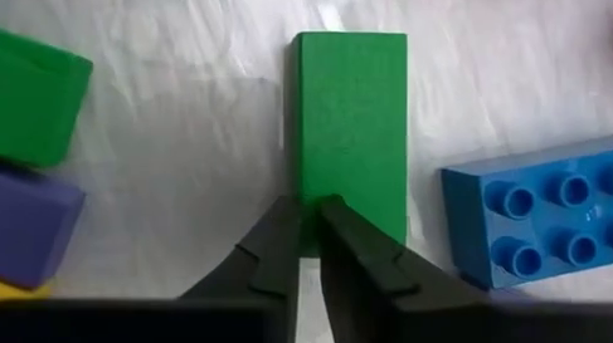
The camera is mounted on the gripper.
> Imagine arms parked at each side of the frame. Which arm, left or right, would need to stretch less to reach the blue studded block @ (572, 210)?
right
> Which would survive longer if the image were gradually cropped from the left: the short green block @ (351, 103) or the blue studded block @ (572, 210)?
the blue studded block
